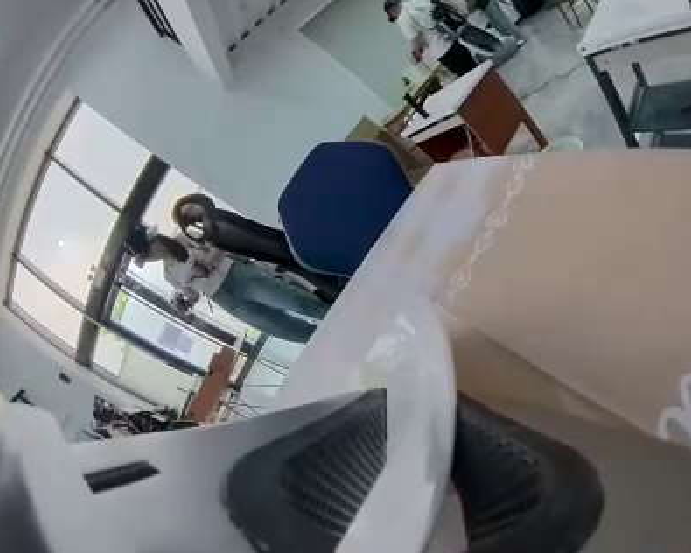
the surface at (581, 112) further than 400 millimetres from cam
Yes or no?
Yes
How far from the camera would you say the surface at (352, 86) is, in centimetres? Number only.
305.1
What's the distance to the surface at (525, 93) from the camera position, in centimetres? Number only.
177.8
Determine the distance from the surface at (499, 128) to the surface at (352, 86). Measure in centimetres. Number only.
277.3
